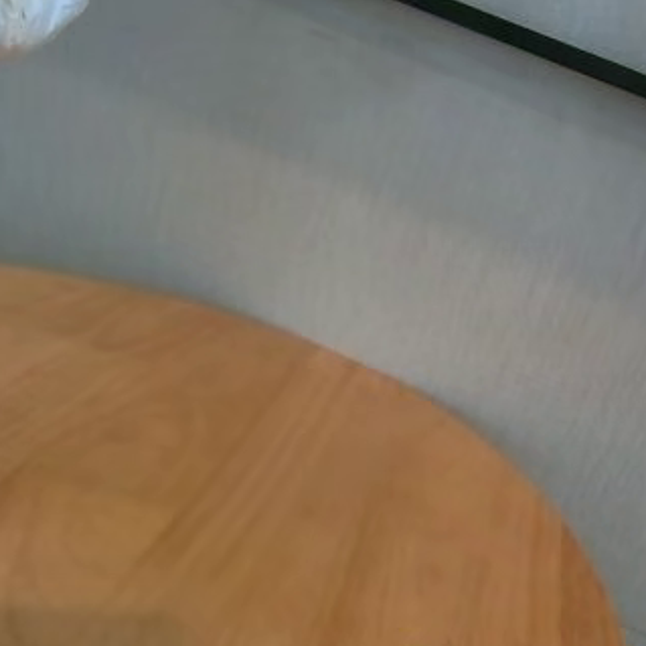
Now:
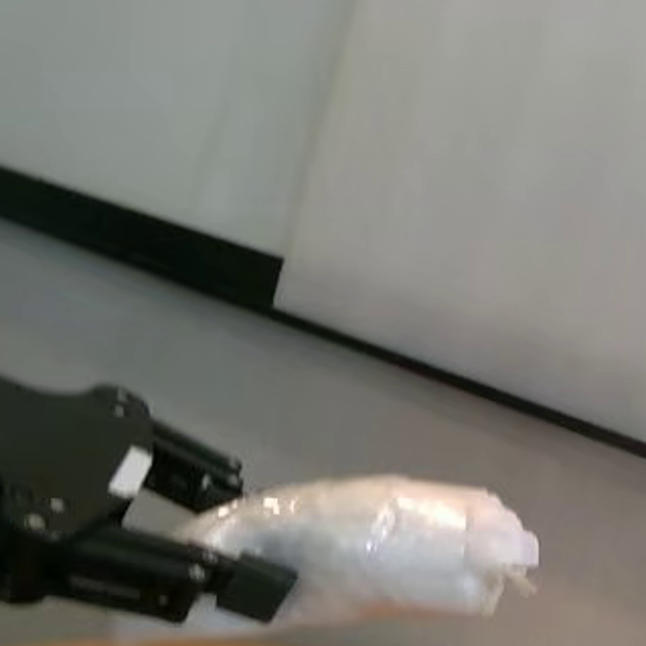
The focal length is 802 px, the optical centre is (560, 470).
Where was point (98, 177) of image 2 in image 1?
out of view
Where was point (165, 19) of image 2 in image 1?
out of view
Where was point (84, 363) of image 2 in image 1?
out of view
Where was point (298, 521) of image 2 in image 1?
out of view
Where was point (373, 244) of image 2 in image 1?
out of view
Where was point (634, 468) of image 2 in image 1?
[394, 22]
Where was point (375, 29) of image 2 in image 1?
out of view
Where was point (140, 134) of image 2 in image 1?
out of view
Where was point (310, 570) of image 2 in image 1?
out of view
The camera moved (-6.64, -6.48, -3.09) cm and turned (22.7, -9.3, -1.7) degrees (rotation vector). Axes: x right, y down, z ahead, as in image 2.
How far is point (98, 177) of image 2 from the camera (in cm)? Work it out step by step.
In image 1: out of view, so can't triangulate
Depth by eye ≈ 83.1 cm
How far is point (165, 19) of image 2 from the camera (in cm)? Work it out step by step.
In image 1: out of view, so can't triangulate
Depth by eye ≈ 78.8 cm
